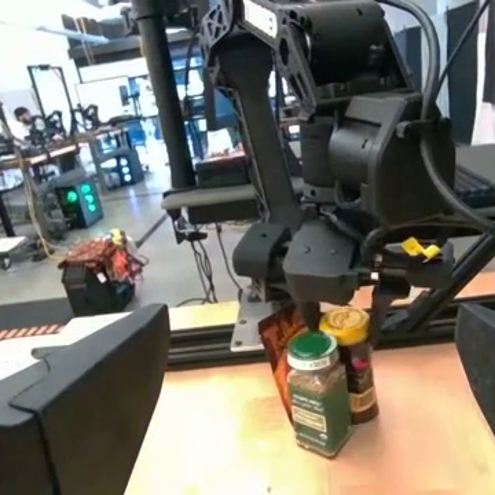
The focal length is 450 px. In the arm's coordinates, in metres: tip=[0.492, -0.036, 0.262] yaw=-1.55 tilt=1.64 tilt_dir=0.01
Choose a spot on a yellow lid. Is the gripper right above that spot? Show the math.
Yellow lid: pixel (345, 321)
Where the gripper would land: below the picture
Offset right in the picture ~ 0.034 m
Offset up in the picture ~ 0.277 m
Picture right, in the arm's axes = (cos(yaw), sin(yaw)) = (cos(-1.55), sin(-1.55)) = (0.021, -1.000)
Picture up, in the arm's axes = (-sin(yaw), cos(yaw)) = (1.000, 0.021)
Move = offset right * picture right + offset up * picture up = 0.034 * (0.021, -1.000) + 0.277 * (1.000, 0.021) = (0.278, -0.028) m
New position = tip + move = (0.492, -0.036) + (0.278, -0.028) = (0.770, -0.064) m
Length of the move = sqrt(0.278**2 + (-0.028)**2) = 0.279 m
Lined up (within 0.02 m)? 0.279 >= 0.02, so no
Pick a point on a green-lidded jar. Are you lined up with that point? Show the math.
Green-lidded jar: pixel (318, 377)
Where the gripper would land: below the picture
Offset right in the picture ~ 0.001 m
Offset up in the picture ~ 0.233 m
Picture right, in the arm's axes = (cos(yaw), sin(yaw)) = (cos(-1.55), sin(-1.55)) = (0.021, -1.000)
Picture up, in the arm's axes = (-sin(yaw), cos(yaw)) = (1.000, 0.021)
Move = offset right * picture right + offset up * picture up = 0.001 * (0.021, -1.000) + 0.233 * (1.000, 0.021) = (0.233, 0.004) m
New position = tip + move = (0.492, -0.036) + (0.233, 0.004) = (0.725, -0.032) m
Length of the move = sqrt(0.233**2 + 0.004**2) = 0.233 m
Lined up (within 0.02 m)? 0.233 >= 0.02, so no
